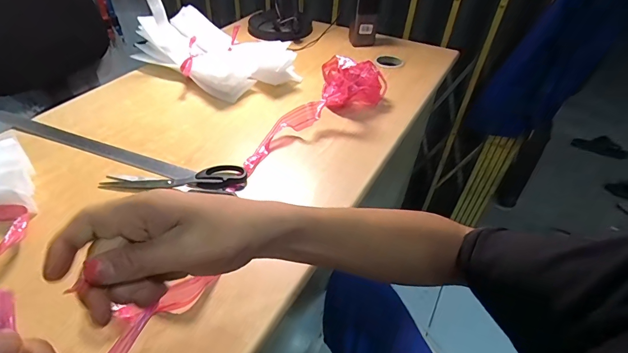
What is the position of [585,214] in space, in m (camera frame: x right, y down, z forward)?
(1.232, 0.178, 1.754)

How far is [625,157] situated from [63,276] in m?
2.571

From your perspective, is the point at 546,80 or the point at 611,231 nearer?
the point at 546,80

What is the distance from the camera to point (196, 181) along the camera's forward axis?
1.633ft

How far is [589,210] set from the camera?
1.769 m

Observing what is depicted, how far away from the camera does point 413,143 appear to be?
4.357ft

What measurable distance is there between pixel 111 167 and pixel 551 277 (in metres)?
0.541

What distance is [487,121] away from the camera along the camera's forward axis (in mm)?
1094

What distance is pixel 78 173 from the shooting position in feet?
1.670

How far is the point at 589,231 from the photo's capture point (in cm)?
169.3

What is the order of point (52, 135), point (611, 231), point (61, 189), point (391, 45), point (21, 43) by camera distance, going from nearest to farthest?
1. point (61, 189)
2. point (52, 135)
3. point (391, 45)
4. point (21, 43)
5. point (611, 231)

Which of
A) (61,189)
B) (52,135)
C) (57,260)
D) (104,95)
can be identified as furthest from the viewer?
(104,95)

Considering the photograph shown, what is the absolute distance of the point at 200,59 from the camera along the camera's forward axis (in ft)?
2.506

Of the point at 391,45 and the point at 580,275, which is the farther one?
the point at 391,45

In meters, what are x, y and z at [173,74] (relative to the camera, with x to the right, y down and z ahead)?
(-0.299, -0.214, 0.750)

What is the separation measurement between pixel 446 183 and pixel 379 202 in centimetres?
26.6

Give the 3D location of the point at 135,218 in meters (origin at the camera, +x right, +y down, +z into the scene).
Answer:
(-0.109, 0.026, 0.210)

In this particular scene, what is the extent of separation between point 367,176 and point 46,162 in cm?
49.7

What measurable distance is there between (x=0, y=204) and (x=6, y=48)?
3.463ft

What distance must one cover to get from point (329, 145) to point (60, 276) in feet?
1.459

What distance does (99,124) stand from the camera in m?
0.621

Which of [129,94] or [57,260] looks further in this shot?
[129,94]

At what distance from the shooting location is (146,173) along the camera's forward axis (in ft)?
1.679
